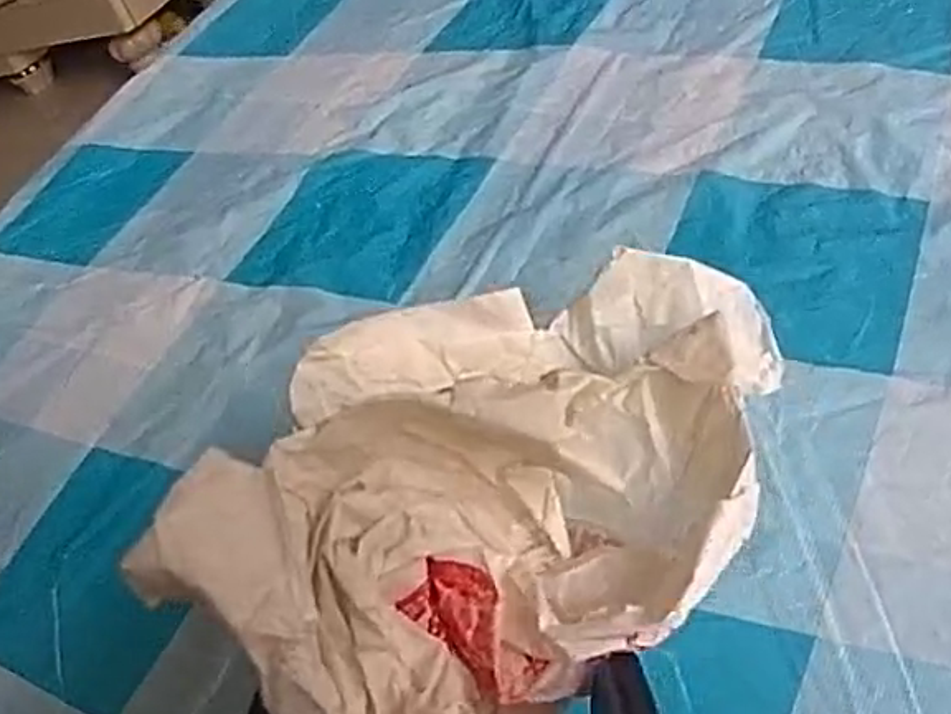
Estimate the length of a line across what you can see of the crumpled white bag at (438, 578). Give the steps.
Physical size ≈ 5.6 cm
Edge pixels: (183, 477), (616, 649)
Size in pixels = sqrt((616 - 183)^2 + (649 - 477)^2) = 466 px
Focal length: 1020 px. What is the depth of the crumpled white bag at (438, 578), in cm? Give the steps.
Depth = focal length * physical size / size in pixels = 1020 * 5.6 / 466 = 12.3 cm
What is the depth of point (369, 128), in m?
0.284
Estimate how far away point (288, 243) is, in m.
0.257
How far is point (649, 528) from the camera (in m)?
0.116
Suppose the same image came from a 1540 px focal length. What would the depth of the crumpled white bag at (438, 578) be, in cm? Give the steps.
Depth = focal length * physical size / size in pixels = 1540 * 5.6 / 466 = 18.5 cm
